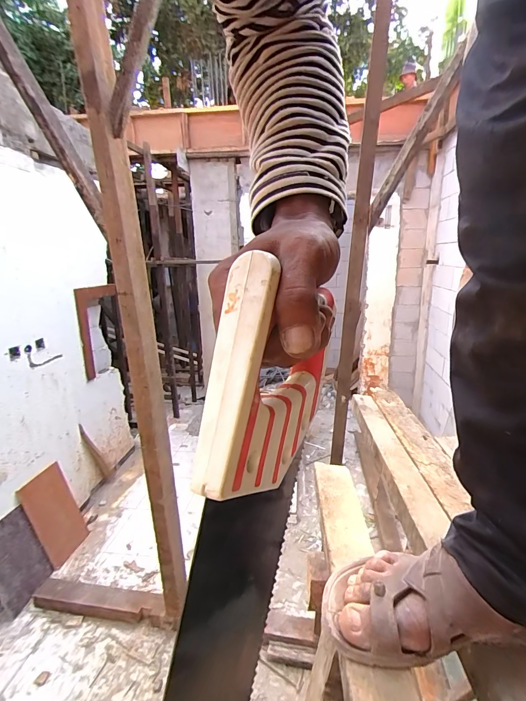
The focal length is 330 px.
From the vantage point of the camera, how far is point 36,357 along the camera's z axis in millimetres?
2098

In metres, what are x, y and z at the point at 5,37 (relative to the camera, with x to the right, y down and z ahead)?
(-0.816, -1.005, 1.091)

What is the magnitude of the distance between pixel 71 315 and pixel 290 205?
248.2 centimetres

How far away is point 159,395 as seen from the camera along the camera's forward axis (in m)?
1.481

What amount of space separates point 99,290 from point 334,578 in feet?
8.949

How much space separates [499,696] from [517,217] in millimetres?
410

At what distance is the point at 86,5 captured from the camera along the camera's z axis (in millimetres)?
1034

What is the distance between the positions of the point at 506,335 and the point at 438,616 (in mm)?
261

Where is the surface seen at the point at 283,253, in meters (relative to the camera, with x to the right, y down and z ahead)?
(0.013, -0.055, 0.185)

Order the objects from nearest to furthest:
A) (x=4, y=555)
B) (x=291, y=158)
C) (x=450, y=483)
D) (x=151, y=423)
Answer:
(x=291, y=158), (x=450, y=483), (x=151, y=423), (x=4, y=555)

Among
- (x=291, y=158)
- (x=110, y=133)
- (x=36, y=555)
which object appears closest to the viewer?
(x=291, y=158)

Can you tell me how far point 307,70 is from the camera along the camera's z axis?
10.36 inches

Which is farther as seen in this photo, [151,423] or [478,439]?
[151,423]

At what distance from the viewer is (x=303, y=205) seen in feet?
0.747

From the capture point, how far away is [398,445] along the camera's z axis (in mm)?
655

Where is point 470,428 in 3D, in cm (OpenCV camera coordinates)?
(20.6, 7.6, 31.9)

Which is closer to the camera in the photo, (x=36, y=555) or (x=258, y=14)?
(x=258, y=14)

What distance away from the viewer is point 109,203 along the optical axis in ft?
3.951

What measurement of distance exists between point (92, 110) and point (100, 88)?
0.243 ft

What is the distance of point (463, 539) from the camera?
0.332 metres

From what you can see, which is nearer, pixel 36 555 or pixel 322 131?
pixel 322 131

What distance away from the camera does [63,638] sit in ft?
5.763

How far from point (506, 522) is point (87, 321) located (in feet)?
8.860
